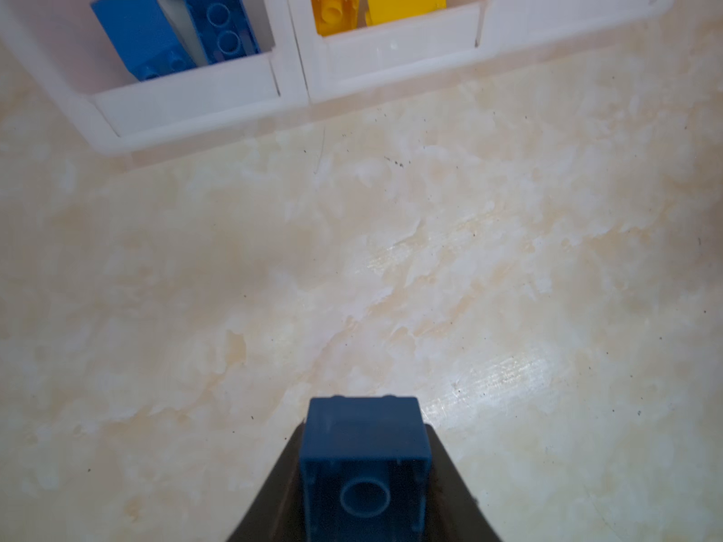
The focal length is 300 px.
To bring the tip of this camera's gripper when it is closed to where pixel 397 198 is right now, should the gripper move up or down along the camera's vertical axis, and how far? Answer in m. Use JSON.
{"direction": "up", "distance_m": 0.097}

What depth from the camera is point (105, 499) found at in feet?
0.652

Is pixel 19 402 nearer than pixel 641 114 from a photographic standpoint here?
Yes

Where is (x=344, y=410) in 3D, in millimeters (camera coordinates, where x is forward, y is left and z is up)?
(89, 5, -38)

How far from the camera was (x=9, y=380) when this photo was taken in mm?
194

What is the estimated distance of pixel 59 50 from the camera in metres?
0.142

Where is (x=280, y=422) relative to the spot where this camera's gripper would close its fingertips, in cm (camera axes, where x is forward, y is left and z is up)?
(11.2, 5.5, -4.6)

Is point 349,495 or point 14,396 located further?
point 14,396

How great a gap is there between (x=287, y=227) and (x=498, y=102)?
17.2 centimetres

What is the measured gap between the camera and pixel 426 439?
0.081m

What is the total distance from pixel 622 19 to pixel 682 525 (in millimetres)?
341

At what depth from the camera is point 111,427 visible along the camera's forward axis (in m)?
0.199

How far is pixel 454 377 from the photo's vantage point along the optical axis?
0.707 ft

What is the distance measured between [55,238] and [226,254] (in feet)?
0.346

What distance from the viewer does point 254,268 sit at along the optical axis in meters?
0.204

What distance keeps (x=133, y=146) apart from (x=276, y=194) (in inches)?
3.16

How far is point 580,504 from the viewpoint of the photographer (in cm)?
22.3

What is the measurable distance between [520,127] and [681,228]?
0.474 feet

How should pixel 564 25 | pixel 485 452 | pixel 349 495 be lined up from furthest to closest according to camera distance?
pixel 485 452 > pixel 564 25 > pixel 349 495

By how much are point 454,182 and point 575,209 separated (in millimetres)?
93

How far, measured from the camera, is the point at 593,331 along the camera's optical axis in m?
0.223

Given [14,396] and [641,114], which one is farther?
[641,114]

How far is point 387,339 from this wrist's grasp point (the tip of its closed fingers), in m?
0.118

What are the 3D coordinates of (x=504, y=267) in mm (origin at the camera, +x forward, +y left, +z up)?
(217, -103, 3)

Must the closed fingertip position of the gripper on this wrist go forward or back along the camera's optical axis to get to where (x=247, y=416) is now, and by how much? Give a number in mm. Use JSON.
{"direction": "forward", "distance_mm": 110}

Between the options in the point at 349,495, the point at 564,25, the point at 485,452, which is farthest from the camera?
the point at 485,452

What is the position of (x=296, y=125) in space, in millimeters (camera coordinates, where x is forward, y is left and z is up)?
(205, 44, 92)
